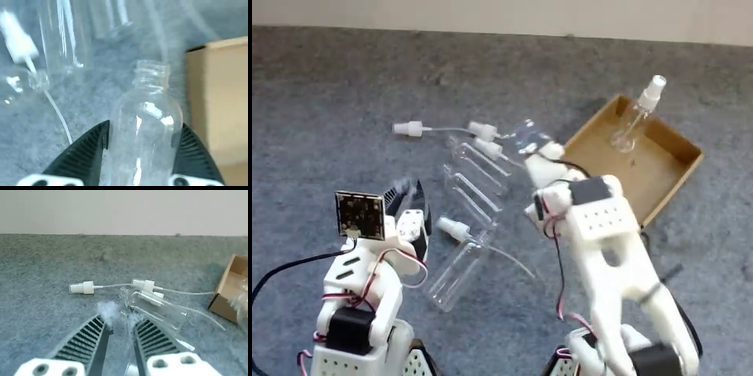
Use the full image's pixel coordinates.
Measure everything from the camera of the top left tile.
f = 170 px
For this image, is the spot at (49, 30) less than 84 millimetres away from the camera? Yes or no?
No
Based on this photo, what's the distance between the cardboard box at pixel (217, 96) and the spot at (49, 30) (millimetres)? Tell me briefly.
About 195 millimetres, straight-line.
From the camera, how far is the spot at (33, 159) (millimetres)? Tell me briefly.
Maybe 187 millimetres.
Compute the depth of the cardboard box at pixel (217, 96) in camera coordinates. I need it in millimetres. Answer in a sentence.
The cardboard box at pixel (217, 96) sits about 202 millimetres away.
